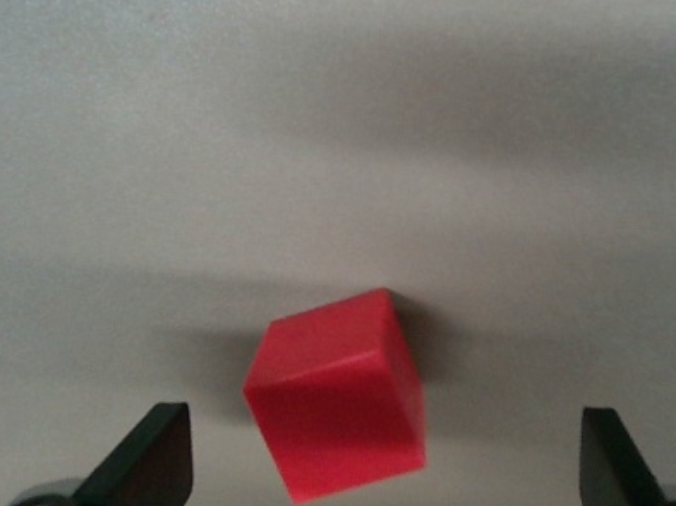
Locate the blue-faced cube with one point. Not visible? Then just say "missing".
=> missing
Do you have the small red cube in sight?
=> yes
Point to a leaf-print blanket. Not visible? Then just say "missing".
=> missing
